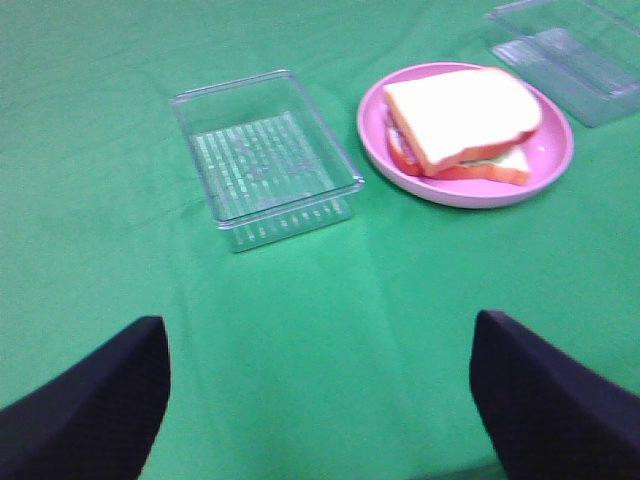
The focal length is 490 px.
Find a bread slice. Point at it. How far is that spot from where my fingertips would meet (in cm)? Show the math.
Where the fingertips would meet: pixel (317, 347), depth ≈ 12.1 cm
Bread slice: pixel (456, 117), depth ≈ 48.6 cm
Ahead = object depth - fingertip depth = 48.6 - 12.1 = 36.5 cm
Right of the fingertips ≈ 13.6 cm
Down from the fingertips ≈ -13.1 cm
Distance = sqrt(ahead^2 + right^2 + down^2) = sqrt(36.5^2 + 13.6^2 + (-13.1)^2) = 41.1 cm
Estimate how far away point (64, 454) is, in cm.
7.3
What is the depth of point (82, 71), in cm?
62.5
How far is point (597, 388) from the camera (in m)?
0.083
